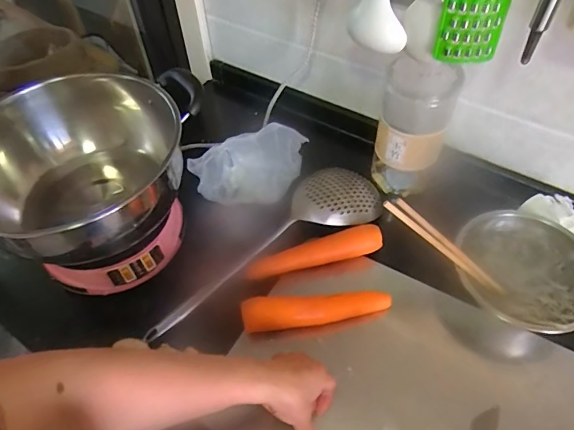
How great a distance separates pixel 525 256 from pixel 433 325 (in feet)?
0.501

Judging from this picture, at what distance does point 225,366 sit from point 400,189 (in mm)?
420

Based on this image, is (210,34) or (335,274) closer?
(335,274)

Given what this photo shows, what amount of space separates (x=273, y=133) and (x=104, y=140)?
0.249 meters

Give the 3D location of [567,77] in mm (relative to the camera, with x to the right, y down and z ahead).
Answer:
(346, -169, 523)

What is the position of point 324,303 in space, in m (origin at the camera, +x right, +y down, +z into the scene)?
(0.047, 0.110, 0.532)

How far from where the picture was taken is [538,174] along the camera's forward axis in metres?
0.624

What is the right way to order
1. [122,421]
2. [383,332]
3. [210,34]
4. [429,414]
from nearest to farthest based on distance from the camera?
[122,421]
[429,414]
[383,332]
[210,34]

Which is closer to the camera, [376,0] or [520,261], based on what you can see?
[376,0]

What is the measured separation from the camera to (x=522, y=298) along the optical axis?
52.4 centimetres

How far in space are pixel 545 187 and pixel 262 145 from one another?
1.396ft

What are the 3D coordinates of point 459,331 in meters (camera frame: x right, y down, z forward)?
(0.229, 0.155, 0.564)

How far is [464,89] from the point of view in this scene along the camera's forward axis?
608 millimetres

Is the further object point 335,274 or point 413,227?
point 335,274

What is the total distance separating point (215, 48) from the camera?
0.851 metres

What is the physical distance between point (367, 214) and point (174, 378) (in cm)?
36.8

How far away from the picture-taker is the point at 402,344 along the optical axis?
0.542m

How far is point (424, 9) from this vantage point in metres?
0.466

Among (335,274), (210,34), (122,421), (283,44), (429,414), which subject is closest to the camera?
(122,421)

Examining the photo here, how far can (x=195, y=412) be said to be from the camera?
37.4 centimetres

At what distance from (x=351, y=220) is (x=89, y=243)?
1.123 feet

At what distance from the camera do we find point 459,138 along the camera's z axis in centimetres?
65.8

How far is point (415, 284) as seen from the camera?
1.961ft
